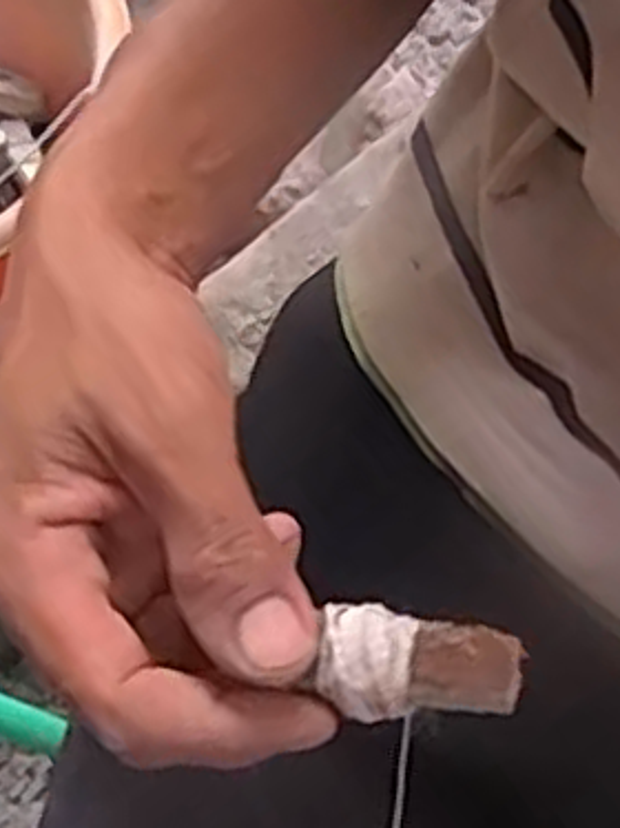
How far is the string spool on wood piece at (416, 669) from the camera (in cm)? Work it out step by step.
Edges: (318, 653), (520, 691)
Physical size ≈ 4.4 cm
Size in the image = √((520 − 318)² + (691 − 653)²) = 206 px
Focal length ≈ 1290 px
Depth = focal length × physical size / size in the image = 1290 × 4.4 / 206 = 27.6 cm
